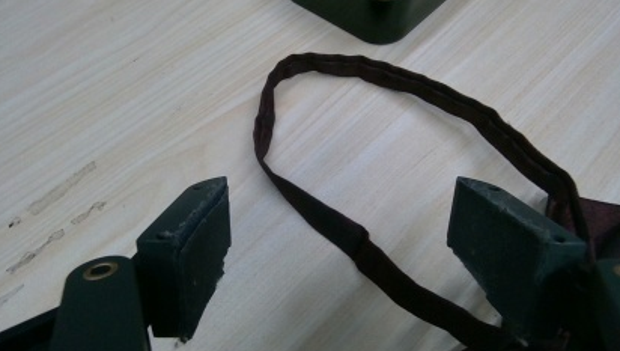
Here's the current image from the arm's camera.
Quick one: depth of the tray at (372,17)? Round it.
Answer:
about 0.18 metres
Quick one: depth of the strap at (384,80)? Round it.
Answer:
about 0.18 metres
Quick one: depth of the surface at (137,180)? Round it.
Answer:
about 0.17 metres
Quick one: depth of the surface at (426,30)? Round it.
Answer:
about 0.20 metres
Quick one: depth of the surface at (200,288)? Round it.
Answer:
about 0.08 metres
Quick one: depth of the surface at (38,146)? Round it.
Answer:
about 0.19 metres
